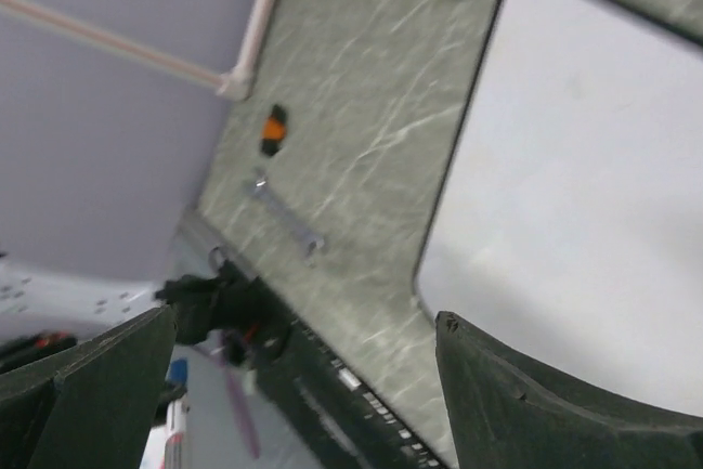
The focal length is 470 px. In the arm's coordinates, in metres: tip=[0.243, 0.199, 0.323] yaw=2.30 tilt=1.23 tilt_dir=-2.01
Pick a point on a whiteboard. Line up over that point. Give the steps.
Whiteboard: at (597, 249)
Going straight down, the gripper lands at: (570, 330)
Offset right in the picture ≈ 0.030 m
Offset up in the picture ≈ 0.041 m
Picture right, in the arm's axes = (cos(yaw), sin(yaw)) = (cos(2.30), sin(2.30)) = (-0.666, 0.746)
Picture up, in the arm's axes = (-sin(yaw), cos(yaw)) = (-0.746, -0.666)
Move = offset right · picture right + offset up · picture up = 0.030 · (-0.666, 0.746) + 0.041 · (-0.746, -0.666) = (-0.051, -0.005) m
New position = tip + move = (0.243, 0.199) + (-0.051, -0.005) = (0.192, 0.194) m
Distance to move = √((-0.051)² + (-0.005)²) = 0.051 m
Already lined up (within 0.02 m)? 0.051 ≥ 0.02, so no
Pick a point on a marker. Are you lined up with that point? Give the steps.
Marker: at (172, 416)
Going straight down, the gripper lands at: (570, 330)
Offset right in the picture ≈ -0.125 m
Offset up in the picture ≈ -0.047 m
Picture right, in the arm's axes = (cos(yaw), sin(yaw)) = (cos(2.30), sin(2.30)) = (-0.666, 0.746)
Picture up, in the arm's axes = (-sin(yaw), cos(yaw)) = (-0.746, -0.666)
Move = offset right · picture right + offset up · picture up = -0.125 · (-0.666, 0.746) + (-0.047) · (-0.746, -0.666) = (0.118, -0.062) m
New position = tip + move = (0.243, 0.199) + (0.118, -0.062) = (0.361, 0.137) m
Distance to move = √(0.118² + (-0.062)²) = 0.133 m
Lined up (within 0.02 m)? 0.133 ≥ 0.02, so no
